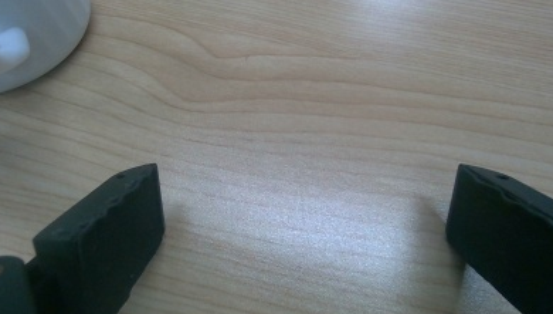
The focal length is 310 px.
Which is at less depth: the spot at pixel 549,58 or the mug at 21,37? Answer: the mug at 21,37
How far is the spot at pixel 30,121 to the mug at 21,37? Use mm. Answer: 31 mm
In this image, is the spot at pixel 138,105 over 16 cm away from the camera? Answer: no
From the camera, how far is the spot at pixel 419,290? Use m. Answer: 0.092 m
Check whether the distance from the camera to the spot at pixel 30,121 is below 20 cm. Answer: yes
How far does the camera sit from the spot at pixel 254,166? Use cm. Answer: 11.1 cm
